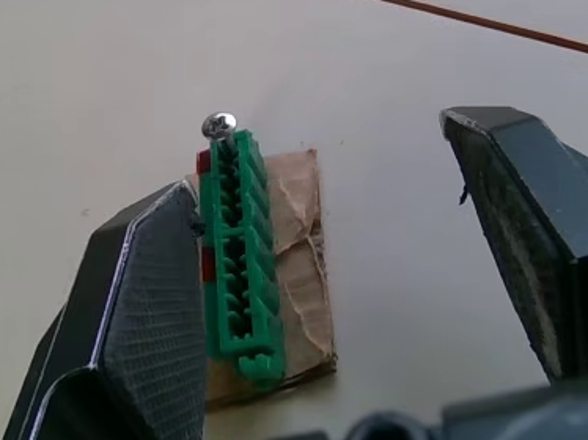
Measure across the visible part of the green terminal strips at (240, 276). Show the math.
True span ≈ 5.7 cm
Edge pixels: (227, 114), (249, 379)
Span in pixels = √((249 − 227)² + (379 − 114)²) = 266 px
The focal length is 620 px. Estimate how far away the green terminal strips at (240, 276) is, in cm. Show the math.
Distance from the camera = focal length × true span / span in pixels = 620 × 5.7 / 266 = 13.3 cm
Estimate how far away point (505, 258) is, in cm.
8.1
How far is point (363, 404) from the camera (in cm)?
11.4
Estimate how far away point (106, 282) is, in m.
0.073
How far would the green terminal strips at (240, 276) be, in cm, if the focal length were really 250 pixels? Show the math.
Distance from the camera = focal length × true span / span in pixels = 250 × 5.7 / 266 = 5.4 cm
